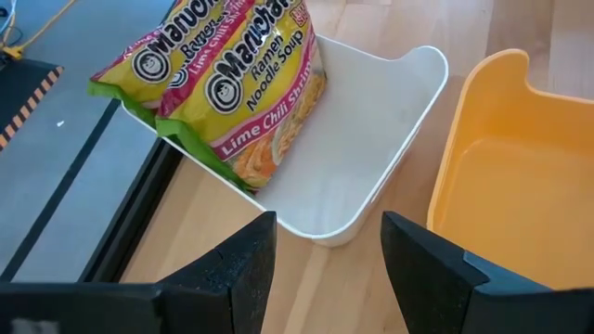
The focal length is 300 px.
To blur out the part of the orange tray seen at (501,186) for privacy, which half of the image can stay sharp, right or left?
left

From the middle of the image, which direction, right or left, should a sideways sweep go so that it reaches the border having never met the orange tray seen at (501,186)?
left

